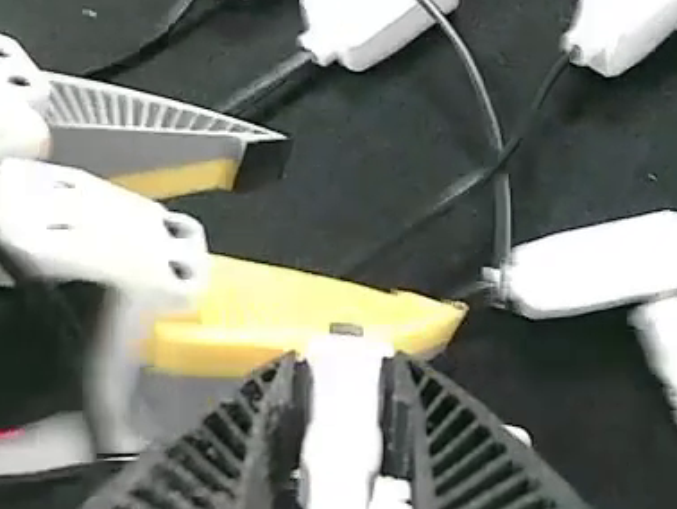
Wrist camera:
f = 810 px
Determine the additional camera distance of the spot at (144, 147) over the spot at (418, 370). Measure in centimeters. Leave out the unit.
=> 5.7
How far off is the spot at (355, 122) from whoever took this picture, in centimeters? Leave out the unit.
=> 27.2
Figure out the depth difference between the spot at (45, 58) and the closer spot at (138, 337)
Measure in centimeters. Leave out the unit.
=> 15.8
Tell me how far into the scene the spot at (265, 432) sits, measured from the camera. Measure in centimeters. Leave out the unit.
=> 11.2
need distance the spot at (138, 337) to the spot at (418, 370)
Measure in centimeters. Leave out the unit.
=> 4.7
Straight-line distance, the spot at (265, 432) to the spot at (355, 122), in centimeters? Leave out the unit.
=> 17.5
